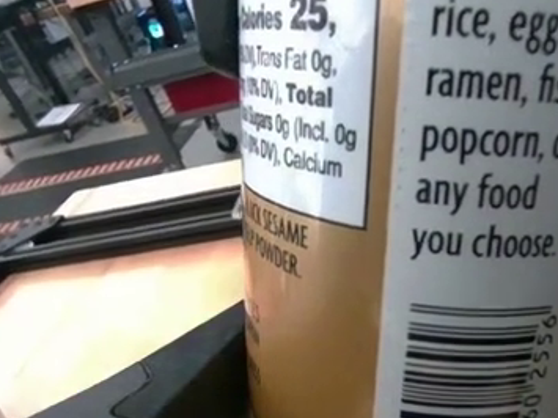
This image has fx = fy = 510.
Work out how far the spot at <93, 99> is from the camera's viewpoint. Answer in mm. Approximately 4143 mm.
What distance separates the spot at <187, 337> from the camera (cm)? Maybe 8.7 cm.
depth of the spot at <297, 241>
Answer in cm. Estimated at 6.6 cm.
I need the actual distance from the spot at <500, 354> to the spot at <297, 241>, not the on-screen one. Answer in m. roughly 0.029 m
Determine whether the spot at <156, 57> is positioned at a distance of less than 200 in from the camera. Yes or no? yes
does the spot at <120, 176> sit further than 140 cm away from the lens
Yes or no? yes
